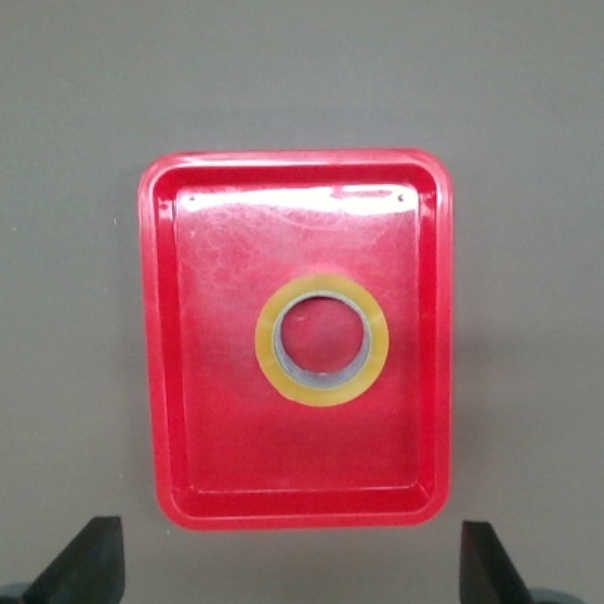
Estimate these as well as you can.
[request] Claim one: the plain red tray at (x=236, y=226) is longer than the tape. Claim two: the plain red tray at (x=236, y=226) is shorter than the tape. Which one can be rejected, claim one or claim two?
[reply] Claim two
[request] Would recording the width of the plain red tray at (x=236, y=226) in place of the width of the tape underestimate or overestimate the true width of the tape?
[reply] Overestimate
